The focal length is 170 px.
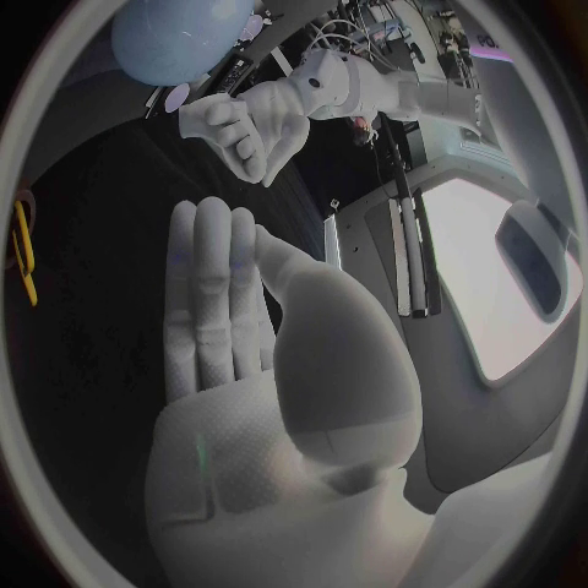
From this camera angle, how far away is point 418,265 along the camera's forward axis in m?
0.415

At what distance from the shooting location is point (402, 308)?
0.417 meters
